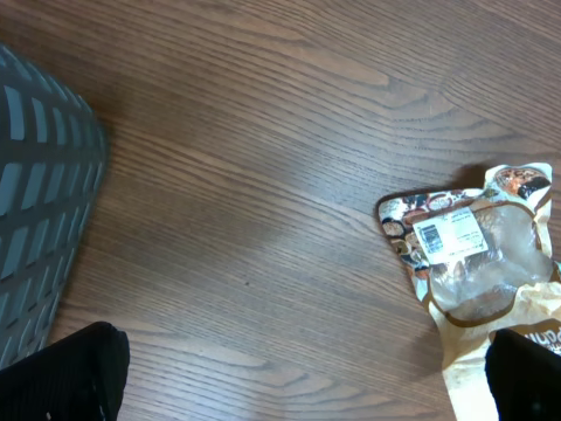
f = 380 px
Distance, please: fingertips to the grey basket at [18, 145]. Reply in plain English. Measured at the fingertips, my distance to the grey basket is 15.3 centimetres.
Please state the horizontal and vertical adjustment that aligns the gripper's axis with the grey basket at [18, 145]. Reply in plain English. The in-plane displacement from the gripper axis to the grey basket at [18, 145] amounts to 12.3 centimetres left and 2.7 centimetres up.
